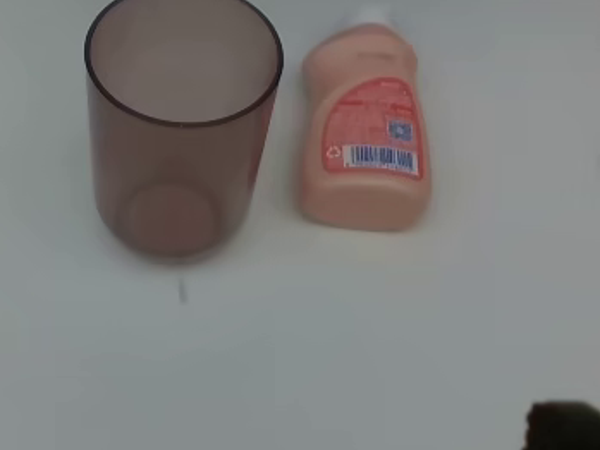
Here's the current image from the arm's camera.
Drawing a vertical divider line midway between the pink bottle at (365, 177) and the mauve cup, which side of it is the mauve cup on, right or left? Left
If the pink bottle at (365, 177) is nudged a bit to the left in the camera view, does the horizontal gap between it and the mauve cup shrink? Yes
